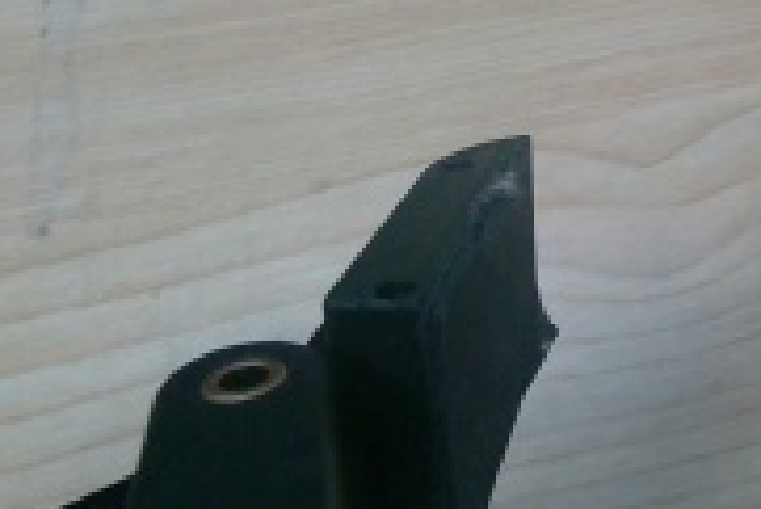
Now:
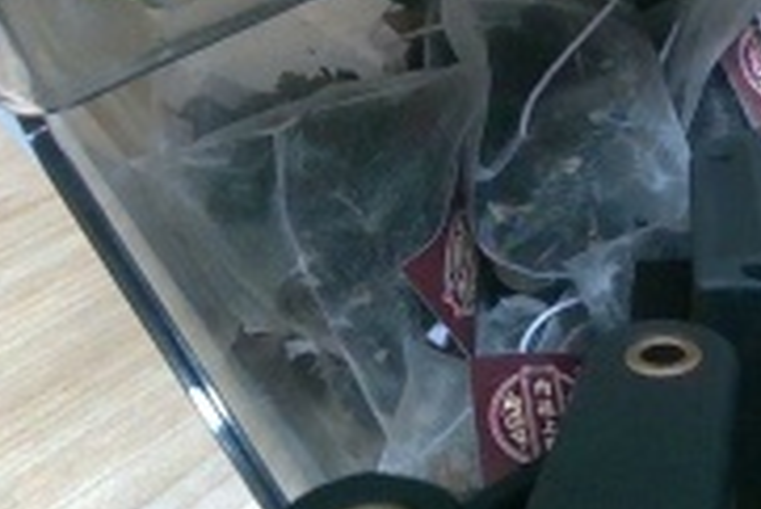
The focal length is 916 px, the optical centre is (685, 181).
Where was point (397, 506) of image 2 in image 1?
on the gripper
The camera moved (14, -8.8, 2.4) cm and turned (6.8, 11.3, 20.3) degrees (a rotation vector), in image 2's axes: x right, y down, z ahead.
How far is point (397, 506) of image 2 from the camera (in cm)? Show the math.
In image 1: it moves with the camera, so can't triangulate
Depth by eye ≈ 6.0 cm
